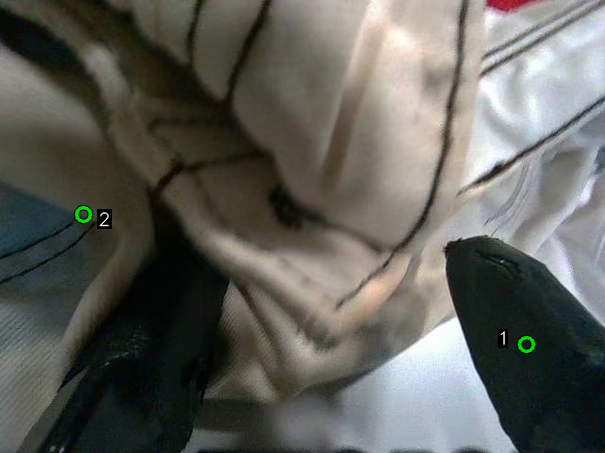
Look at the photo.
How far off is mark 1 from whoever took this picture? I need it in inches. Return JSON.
{"result_in": 2.7}
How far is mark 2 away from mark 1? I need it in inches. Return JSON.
{"result_in": 3.2}
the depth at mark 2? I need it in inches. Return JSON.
{"result_in": 2.6}
